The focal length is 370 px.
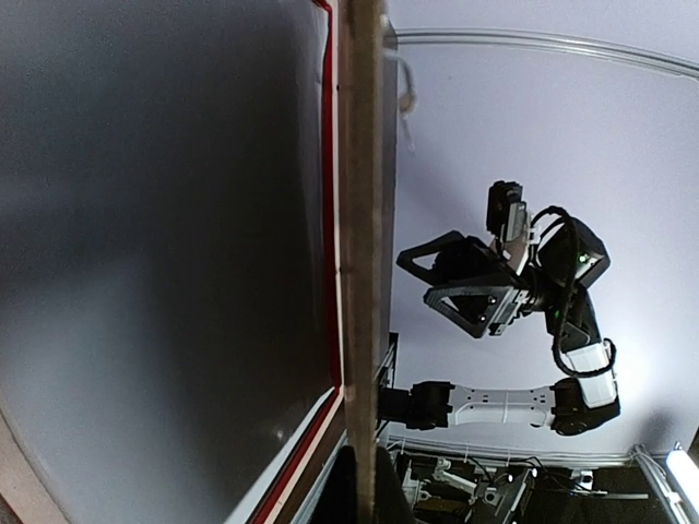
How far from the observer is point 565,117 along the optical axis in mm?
680

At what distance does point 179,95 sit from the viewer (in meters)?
0.153

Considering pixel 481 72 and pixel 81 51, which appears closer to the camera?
pixel 81 51

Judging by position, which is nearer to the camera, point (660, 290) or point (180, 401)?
point (180, 401)

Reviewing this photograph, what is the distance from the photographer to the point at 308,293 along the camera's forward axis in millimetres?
337

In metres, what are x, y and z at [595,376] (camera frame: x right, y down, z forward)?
(0.333, 0.145, 0.430)

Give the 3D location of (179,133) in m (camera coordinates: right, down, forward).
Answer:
(-0.089, -0.069, 0.158)

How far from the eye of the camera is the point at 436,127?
76.3cm

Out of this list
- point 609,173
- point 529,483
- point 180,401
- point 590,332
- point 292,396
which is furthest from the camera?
point 529,483

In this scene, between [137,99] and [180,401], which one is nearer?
[137,99]

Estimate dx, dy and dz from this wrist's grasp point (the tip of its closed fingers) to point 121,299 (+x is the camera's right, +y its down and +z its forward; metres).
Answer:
(-0.102, -0.042, 0.042)

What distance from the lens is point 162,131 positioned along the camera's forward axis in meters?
0.147

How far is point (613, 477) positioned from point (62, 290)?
117.2 cm

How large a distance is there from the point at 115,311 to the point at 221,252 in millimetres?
82

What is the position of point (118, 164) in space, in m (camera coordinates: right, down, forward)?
(-0.099, -0.045, 0.125)

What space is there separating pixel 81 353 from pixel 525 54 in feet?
2.996

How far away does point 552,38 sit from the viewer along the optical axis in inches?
24.86

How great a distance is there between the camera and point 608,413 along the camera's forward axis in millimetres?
470

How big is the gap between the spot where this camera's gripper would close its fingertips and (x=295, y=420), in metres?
0.250

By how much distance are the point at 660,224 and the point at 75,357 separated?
986 mm

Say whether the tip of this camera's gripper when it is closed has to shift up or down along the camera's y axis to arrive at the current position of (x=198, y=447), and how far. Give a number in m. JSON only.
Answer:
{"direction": "down", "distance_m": 0.049}

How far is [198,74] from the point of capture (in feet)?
0.532

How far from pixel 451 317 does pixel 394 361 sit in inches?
23.13

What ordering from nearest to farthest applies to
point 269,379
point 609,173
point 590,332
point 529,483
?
point 269,379
point 590,332
point 609,173
point 529,483

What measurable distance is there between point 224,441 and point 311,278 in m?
0.172

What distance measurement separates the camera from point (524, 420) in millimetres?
555

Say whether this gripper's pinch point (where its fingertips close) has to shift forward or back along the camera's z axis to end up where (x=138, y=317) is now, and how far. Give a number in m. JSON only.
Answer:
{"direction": "forward", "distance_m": 0.051}
